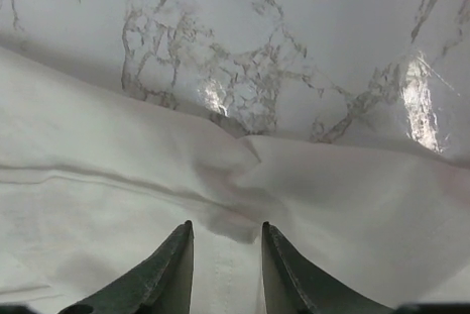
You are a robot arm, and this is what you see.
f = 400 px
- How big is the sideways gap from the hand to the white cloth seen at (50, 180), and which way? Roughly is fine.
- 9 centimetres to the left
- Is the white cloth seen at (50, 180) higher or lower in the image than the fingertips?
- higher
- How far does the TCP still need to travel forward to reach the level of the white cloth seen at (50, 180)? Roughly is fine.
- 5 centimetres
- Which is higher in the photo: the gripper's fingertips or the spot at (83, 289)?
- the gripper's fingertips
